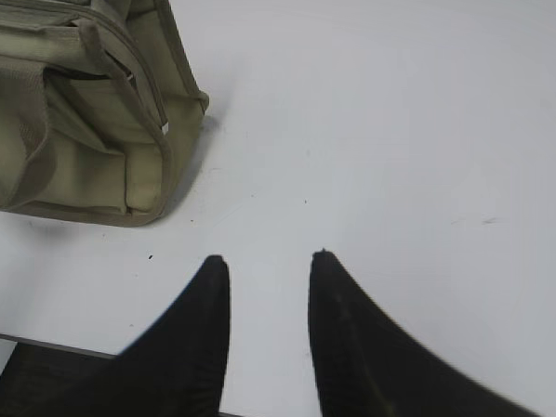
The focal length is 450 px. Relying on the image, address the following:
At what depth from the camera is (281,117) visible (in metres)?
0.497

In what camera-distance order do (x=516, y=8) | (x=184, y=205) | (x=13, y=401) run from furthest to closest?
1. (x=13, y=401)
2. (x=516, y=8)
3. (x=184, y=205)

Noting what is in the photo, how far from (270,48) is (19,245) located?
0.354 meters

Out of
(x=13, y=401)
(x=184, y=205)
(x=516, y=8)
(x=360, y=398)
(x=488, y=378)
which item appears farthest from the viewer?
(x=13, y=401)

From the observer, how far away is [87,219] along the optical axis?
427mm

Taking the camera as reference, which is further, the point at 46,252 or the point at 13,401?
the point at 13,401

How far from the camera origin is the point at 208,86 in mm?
530

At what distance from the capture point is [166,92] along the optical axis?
16.52 inches

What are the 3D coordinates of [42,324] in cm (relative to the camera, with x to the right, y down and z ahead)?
(-19.5, 9.6, 38.2)

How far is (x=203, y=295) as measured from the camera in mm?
94

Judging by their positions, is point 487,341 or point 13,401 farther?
point 13,401

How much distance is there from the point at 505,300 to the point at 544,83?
27.0 centimetres

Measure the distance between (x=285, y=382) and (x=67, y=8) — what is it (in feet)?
0.998

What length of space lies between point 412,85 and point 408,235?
0.640 feet

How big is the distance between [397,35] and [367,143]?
0.592 feet

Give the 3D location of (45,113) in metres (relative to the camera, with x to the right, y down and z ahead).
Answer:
(-0.156, -0.064, 0.306)

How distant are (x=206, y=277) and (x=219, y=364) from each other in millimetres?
21

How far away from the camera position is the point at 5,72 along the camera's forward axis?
11.50 inches

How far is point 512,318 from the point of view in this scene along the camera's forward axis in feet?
1.198

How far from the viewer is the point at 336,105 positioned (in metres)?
0.502

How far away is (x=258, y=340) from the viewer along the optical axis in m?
0.365

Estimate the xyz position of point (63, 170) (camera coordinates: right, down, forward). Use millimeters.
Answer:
(-183, -33, 389)

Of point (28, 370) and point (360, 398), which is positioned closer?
point (360, 398)
